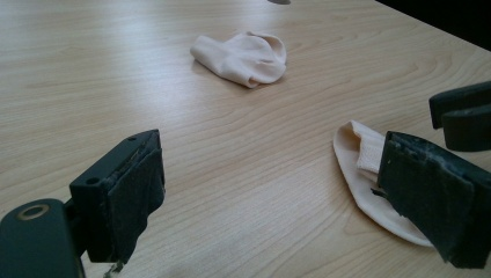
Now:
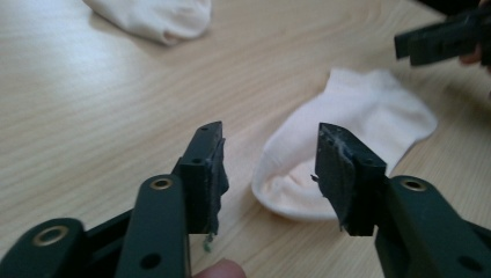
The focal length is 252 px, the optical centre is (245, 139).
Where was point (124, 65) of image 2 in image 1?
[216, 102]
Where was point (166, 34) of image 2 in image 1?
[250, 79]
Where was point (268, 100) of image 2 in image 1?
[332, 139]
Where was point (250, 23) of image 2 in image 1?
[319, 72]
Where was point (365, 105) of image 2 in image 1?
hidden
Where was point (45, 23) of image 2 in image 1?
[164, 69]
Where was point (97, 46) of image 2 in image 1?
[198, 87]
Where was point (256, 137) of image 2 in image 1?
[320, 170]
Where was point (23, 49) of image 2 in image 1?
[150, 87]
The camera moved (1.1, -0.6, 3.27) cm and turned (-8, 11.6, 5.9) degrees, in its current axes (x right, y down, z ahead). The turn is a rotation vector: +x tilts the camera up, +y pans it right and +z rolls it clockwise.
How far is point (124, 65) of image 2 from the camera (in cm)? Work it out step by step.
Match in image 1: (216, 102)
Lens distortion: small
Corrected for the turn = (216, 102) rotated by (8, -11.6, -5.9) degrees = (155, 69)
Shift in x = 155 - 124 = 31 px
Pixels from centre = 155 - 245 = -90 px
Depth = (focal length × move right - pixels from centre × move ahead) / shift = (252 × 1.1 - (-90) × 3.27) / 31 = (277.2 - (-294.3)) / 31 = 571.5 / 31 = 18.4 cm
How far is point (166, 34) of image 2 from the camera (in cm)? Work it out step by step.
Match in image 1: (250, 79)
Lens distortion: small
Corrected for the turn = (250, 79) rotated by (8, -11.6, -5.9) degrees = (189, 41)
Shift in x = 189 - 166 = 23 px
Pixels from centre = 189 - 245 = -56 px
Depth = (focal length × move right - pixels from centre × move ahead) / shift = (252 × 1.1 - (-56) × 3.27) / 23 = (277.2 - (-183.12)) / 23 = 460.32 / 23 = 20.0 cm
